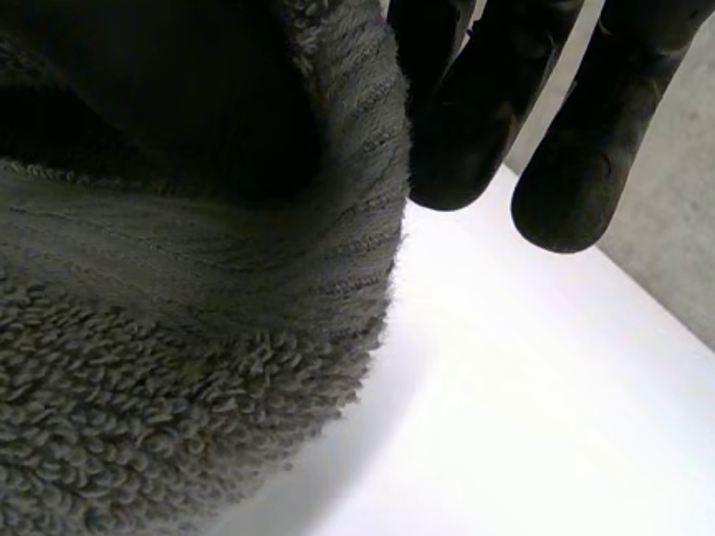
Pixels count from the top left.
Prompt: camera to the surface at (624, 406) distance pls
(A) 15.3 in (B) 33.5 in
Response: A

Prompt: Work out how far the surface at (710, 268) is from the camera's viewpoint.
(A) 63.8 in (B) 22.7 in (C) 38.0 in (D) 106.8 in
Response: B

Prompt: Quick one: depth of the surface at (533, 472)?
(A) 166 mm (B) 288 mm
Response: B

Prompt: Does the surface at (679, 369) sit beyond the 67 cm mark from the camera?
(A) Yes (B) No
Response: B

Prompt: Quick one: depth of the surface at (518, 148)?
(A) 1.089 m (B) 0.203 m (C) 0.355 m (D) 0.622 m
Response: D

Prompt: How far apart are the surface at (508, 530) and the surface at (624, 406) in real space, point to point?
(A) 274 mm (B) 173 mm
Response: B

